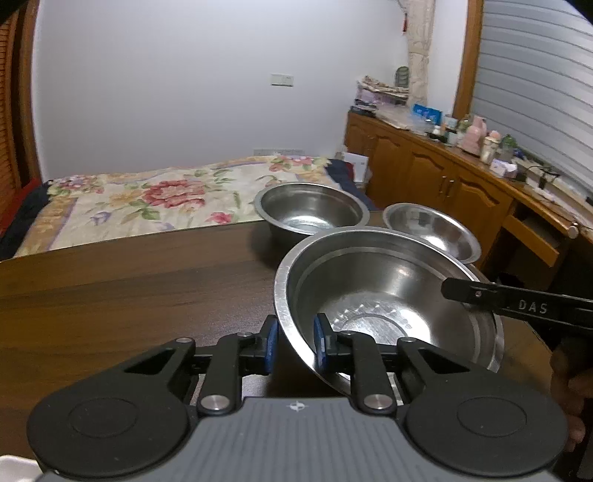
**Question:** camera-to-large steel bowl seen at <386, 293> minus camera-to-spot at pixel <358, 468>?
**Answer:** The gap is 8.0 inches.

**Question:** For this image, determine the depth of the wooden table seen at <130, 282>.
**Answer:** It's about 9.5 inches away.

**Question:** which one closer to camera, the spot at pixel <96, 122> or the spot at pixel <334, 243>?
**Answer:** The spot at pixel <334, 243> is closer.

